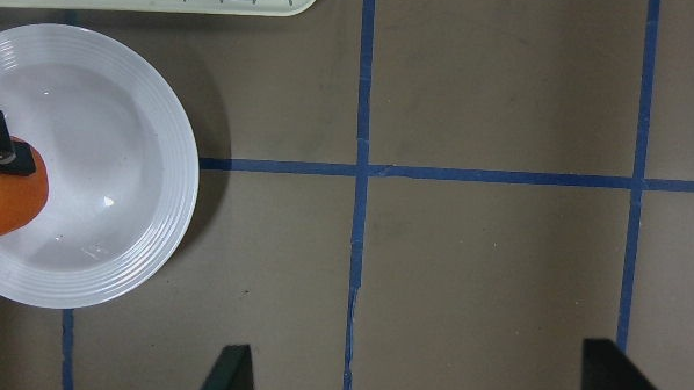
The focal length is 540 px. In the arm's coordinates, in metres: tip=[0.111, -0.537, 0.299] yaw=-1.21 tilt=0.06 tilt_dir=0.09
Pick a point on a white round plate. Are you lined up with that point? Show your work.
White round plate: at (107, 124)
Going straight down, the gripper lands at: (383, 215)
Gap right in the picture ≈ -0.227 m
Gap up in the picture ≈ 0.080 m
Picture right, in the arm's axes = (cos(yaw), sin(yaw)) = (cos(-1.21), sin(-1.21)) = (0.353, -0.936)
Picture up, in the arm's axes = (-sin(yaw), cos(yaw)) = (0.936, 0.353)
Move = gap right · picture right + gap up · picture up = -0.227 · (0.353, -0.936) + 0.080 · (0.936, 0.353) = (-0.005, 0.241) m
New position = tip + move = (0.111, -0.537) + (-0.005, 0.241) = (0.106, -0.296) m
Length of the move = √((-0.005)² + 0.241²) = 0.241 m
Lined up (within 0.02 m)? 0.241 ≥ 0.02, so no
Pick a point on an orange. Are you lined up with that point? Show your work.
Orange: at (24, 194)
Going straight down, the gripper lands at: (383, 215)
Gap right in the picture ≈ -0.234 m
Gap up in the picture ≈ 0.033 m
Picture right, in the arm's axes = (cos(yaw), sin(yaw)) = (cos(-1.21), sin(-1.21)) = (0.353, -0.936)
Picture up, in the arm's axes = (-sin(yaw), cos(yaw)) = (0.936, 0.353)
Move = gap right · picture right + gap up · picture up = -0.234 · (0.353, -0.936) + 0.033 · (0.936, 0.353) = (-0.052, 0.231) m
New position = tip + move = (0.111, -0.537) + (-0.052, 0.231) = (0.059, -0.306) m
Length of the move = √((-0.052)² + 0.231²) = 0.237 m
Lined up (within 0.02 m)? 0.237 ≥ 0.02, so no
